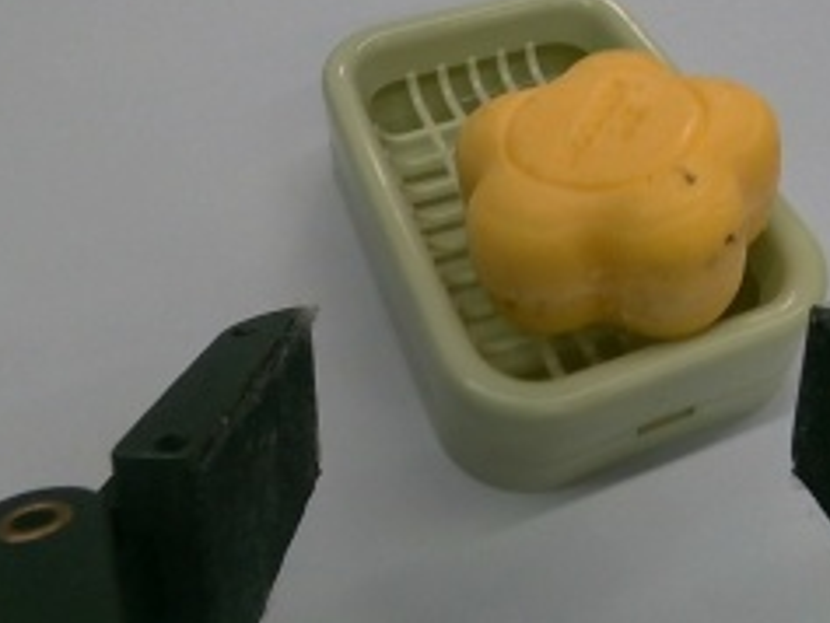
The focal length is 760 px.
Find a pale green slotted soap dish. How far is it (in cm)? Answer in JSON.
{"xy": [551, 407], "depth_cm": 13.8}
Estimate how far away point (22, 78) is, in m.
0.236
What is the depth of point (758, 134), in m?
0.140
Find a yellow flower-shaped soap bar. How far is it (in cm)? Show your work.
Position in the image: (618, 162)
Edges: (467, 196), (772, 196)
Apparent span = 772 − 467 = 305 px
True span ≈ 5.8 cm
Depth = focal length × true span / apparent span = 760 × 5.8 / 305 = 14.5 cm
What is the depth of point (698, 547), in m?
0.154
